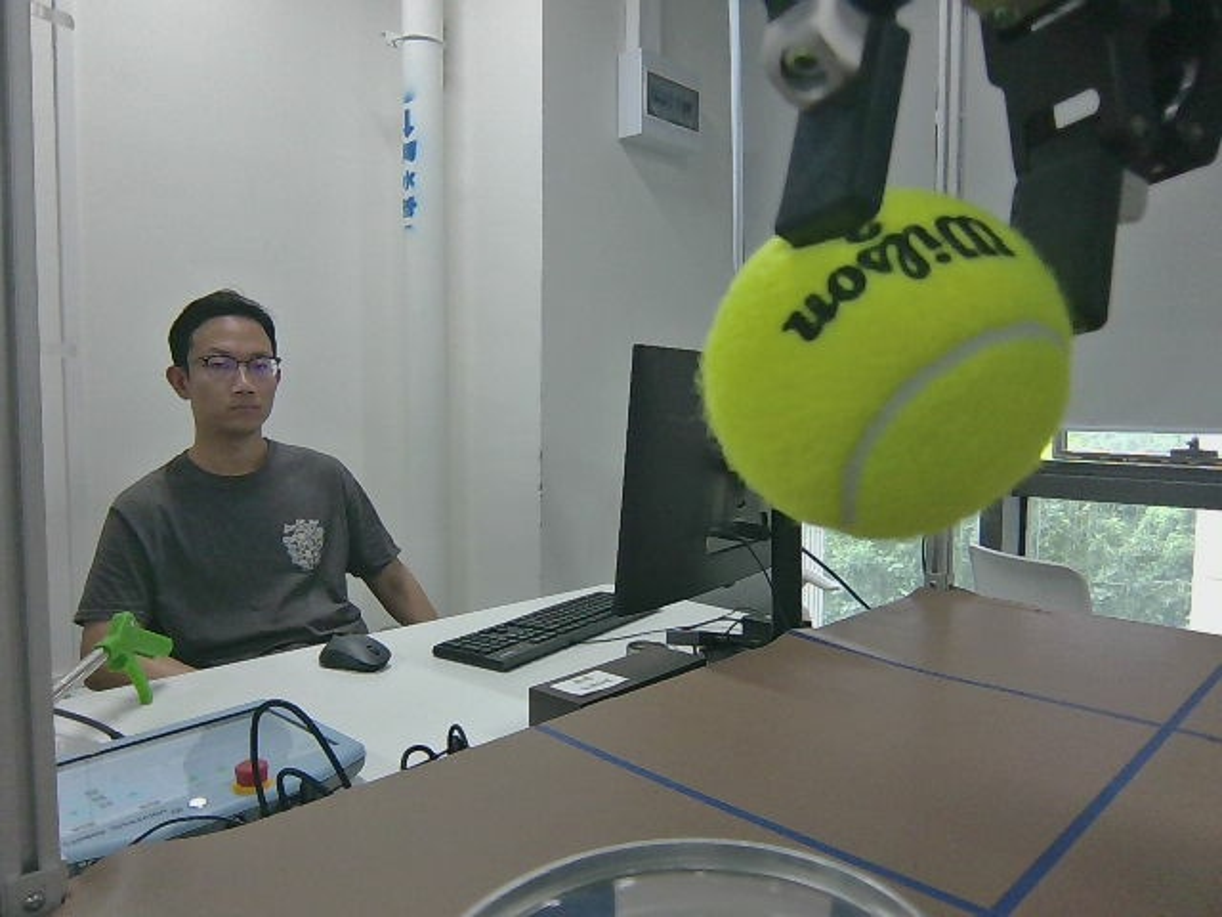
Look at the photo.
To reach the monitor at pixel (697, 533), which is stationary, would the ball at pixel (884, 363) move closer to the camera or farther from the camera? farther
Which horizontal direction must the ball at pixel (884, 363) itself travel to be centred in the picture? left
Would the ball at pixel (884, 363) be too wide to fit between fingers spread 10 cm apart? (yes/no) no
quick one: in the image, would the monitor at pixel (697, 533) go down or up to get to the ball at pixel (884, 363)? up
